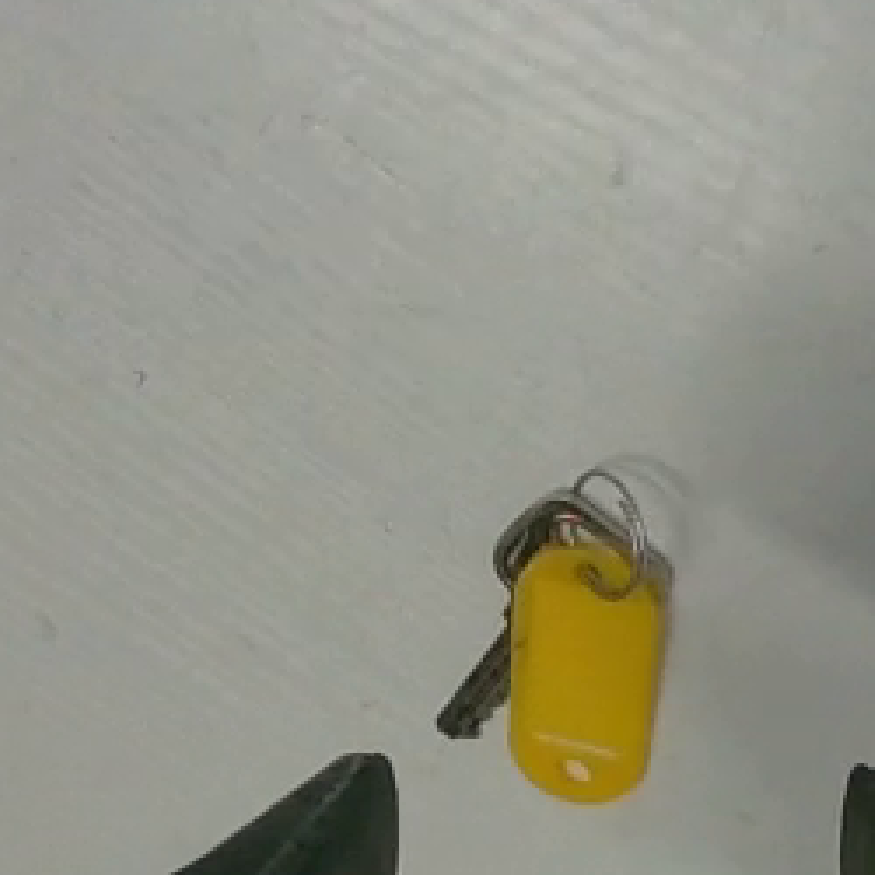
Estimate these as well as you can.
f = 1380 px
Checking: how far is the yellow key @ (586, 645) from my camera right now? [cm]
20.3

Determine the physical width of the yellow key @ (586, 645). [cm]
2.3

